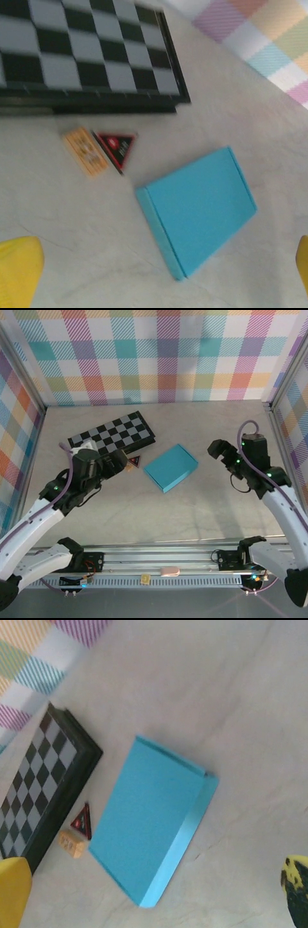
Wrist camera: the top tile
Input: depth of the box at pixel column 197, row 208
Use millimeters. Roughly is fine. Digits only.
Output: 369
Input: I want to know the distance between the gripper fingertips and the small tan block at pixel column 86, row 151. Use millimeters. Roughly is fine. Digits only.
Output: 243
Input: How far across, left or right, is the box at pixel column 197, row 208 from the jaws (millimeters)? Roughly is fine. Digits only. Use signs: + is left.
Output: -44
